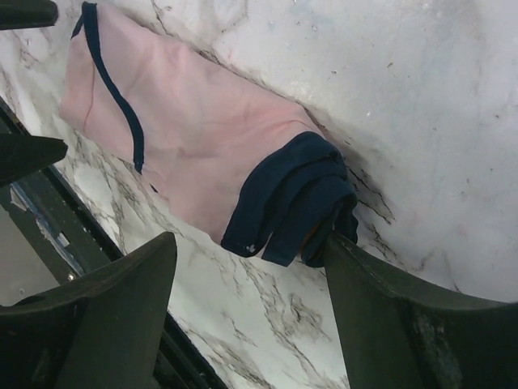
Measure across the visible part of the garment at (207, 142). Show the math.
Actual size ≈ 7.8 cm
Edge pixels: (170, 211), (242, 79)
Size in pixels = √((242 − 170)² + (211 − 79)²) = 150 px
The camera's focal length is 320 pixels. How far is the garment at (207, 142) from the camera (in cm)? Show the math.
Depth = focal length × actual size ÷ size in pixels = 320 × 7.8 ÷ 150 = 16.6 cm
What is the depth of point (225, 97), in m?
0.163
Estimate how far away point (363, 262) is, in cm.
10.0
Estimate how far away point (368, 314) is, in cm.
8.8
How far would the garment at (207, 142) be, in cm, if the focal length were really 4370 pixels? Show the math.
Depth = focal length × actual size ÷ size in pixels = 4370 × 7.8 ÷ 150 = 227.2 cm
